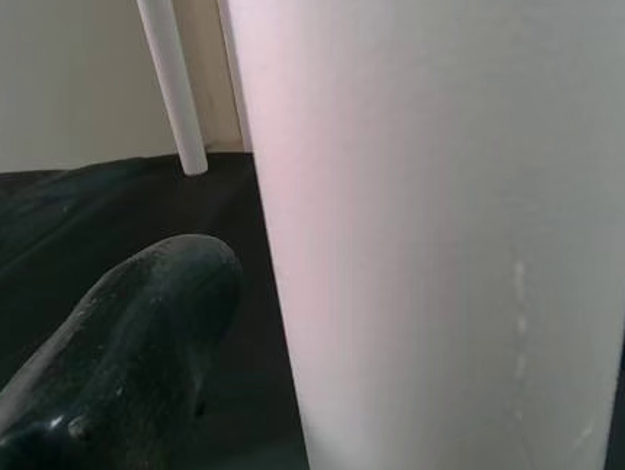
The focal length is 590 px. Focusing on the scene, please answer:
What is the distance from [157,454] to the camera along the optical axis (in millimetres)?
71

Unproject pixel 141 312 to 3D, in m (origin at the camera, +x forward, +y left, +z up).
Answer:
(0.071, 0.020, -0.009)

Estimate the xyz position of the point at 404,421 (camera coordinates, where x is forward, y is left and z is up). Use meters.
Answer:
(0.069, -0.011, -0.021)

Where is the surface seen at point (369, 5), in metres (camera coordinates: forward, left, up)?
(0.053, -0.005, 0.021)

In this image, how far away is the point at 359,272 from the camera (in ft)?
0.208

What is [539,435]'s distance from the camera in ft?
0.221

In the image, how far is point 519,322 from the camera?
60 mm

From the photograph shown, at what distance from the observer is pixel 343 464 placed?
0.255 feet

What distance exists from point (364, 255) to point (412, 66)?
0.020 metres

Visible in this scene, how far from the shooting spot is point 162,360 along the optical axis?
72 millimetres

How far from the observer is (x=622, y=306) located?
0.069 m

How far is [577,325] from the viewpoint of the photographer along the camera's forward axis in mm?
63

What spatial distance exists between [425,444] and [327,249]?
0.084ft

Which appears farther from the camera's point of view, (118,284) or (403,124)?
(118,284)

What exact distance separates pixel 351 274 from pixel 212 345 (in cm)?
3.0

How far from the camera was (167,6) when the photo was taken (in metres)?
0.574

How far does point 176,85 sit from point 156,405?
57.4 centimetres

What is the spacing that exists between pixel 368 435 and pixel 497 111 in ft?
0.138
